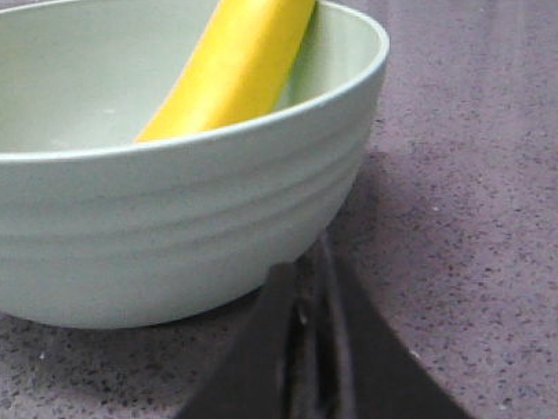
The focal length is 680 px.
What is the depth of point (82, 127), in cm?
33.9
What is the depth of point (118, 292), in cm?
20.1
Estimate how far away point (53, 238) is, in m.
0.18
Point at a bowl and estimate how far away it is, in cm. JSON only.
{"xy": [4, 169], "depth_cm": 17.1}
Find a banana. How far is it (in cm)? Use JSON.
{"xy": [231, 80], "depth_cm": 28.7}
